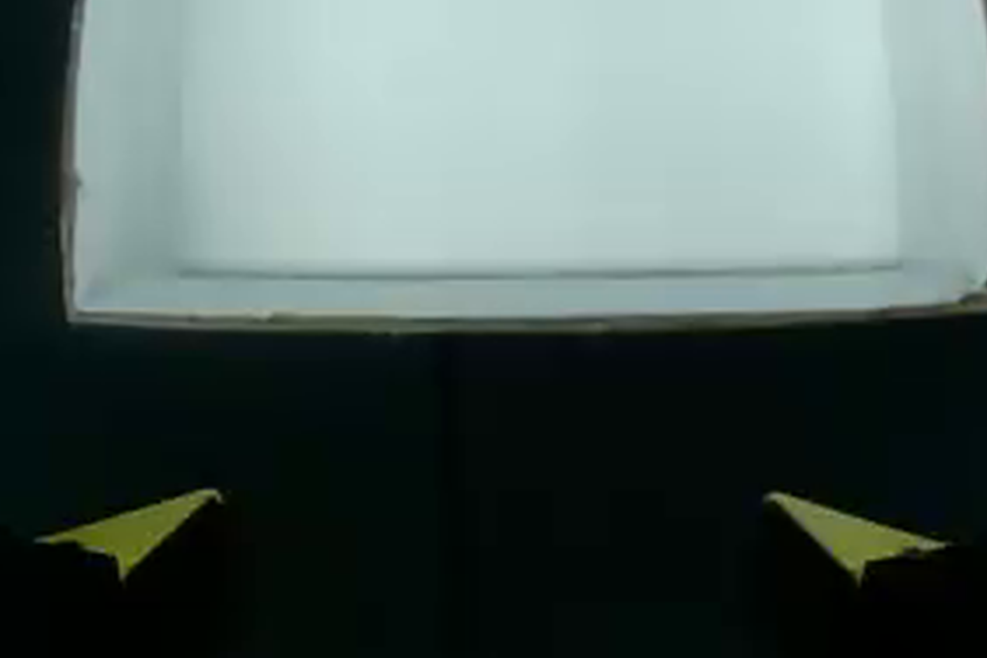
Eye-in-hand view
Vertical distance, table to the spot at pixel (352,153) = 0 centimeters.
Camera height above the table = 35 centimeters.
